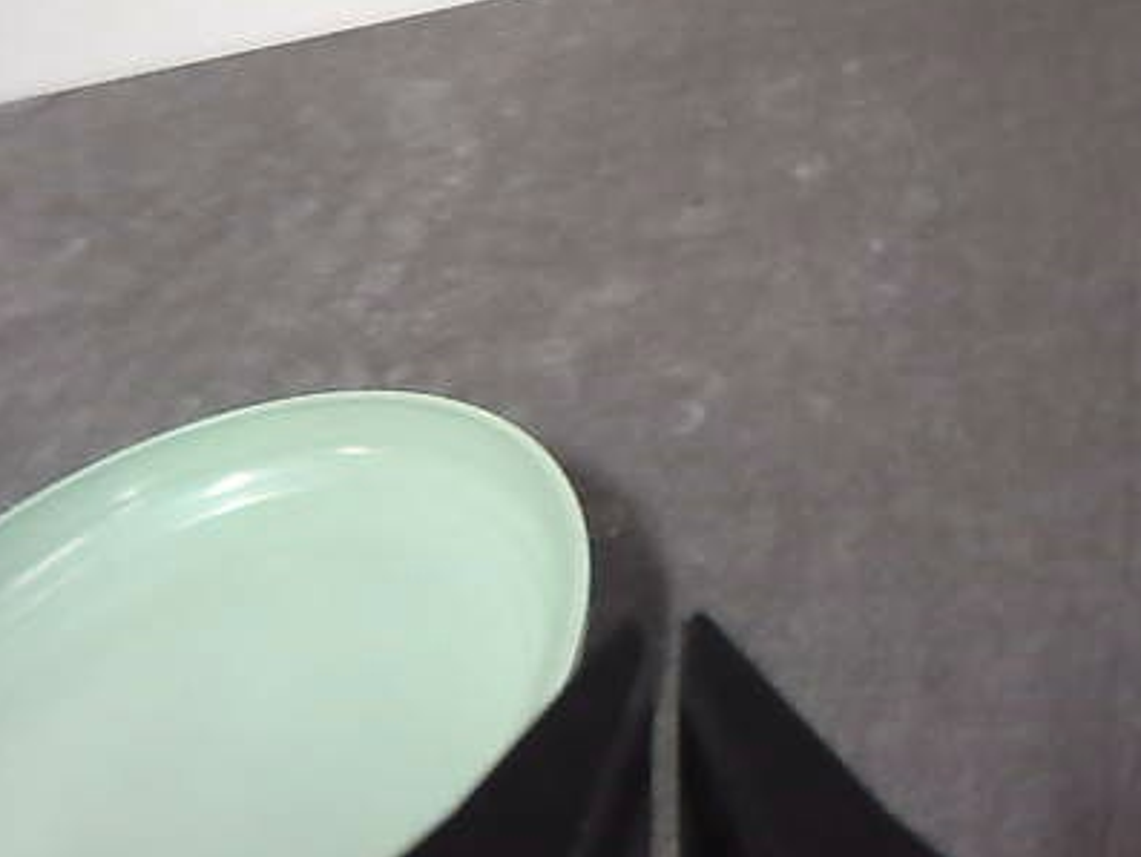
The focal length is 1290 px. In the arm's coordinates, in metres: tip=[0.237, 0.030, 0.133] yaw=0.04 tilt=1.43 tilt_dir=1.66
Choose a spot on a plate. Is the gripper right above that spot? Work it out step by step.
Plate: at (148, 729)
Where the gripper would land: below the image
Offset right in the image ≈ -0.158 m
Offset up in the image ≈ 0.126 m
Image right, in the arm's axes = (cos(yaw), sin(yaw)) = (cos(0.04), sin(0.04)) = (0.999, 0.040)
Image up, in the arm's axes = (-sin(yaw), cos(yaw)) = (-0.040, 0.999)
Move = offset right × image right + offset up × image up = -0.158 × (0.999, 0.040) + 0.126 × (-0.040, 0.999) = (-0.163, 0.120) m
Target = tip + move = (0.237, 0.030) + (-0.163, 0.120) = (0.074, 0.150) m
Length of the move = √((-0.163)² + 0.120²) = 0.202 m
Lined up (within 0.02 m)? 0.202 ≥ 0.02, so no
